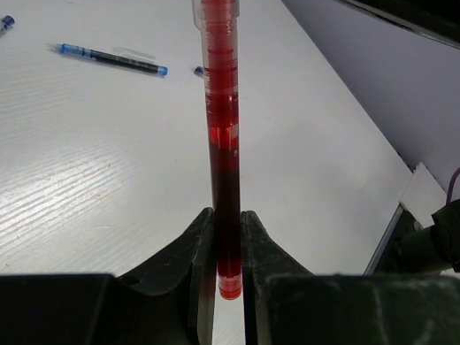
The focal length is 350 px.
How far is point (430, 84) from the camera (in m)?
0.67
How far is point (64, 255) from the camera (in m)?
0.25
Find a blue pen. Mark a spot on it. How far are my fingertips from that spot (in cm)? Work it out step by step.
Where the fingertips would meet: at (229, 216), depth ≈ 14.9 cm
Blue pen: at (65, 49), depth ≈ 32.8 cm
Ahead = object depth - fingertip depth = 32.8 - 14.9 = 17.9 cm
Right of the fingertips ≈ -16.4 cm
Down from the fingertips ≈ -14.0 cm
Total distance = sqrt(ahead^2 + right^2 + down^2) = sqrt(17.9^2 + (-16.4)^2 + (-14.0)^2) = 28.0 cm
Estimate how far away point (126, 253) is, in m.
0.28
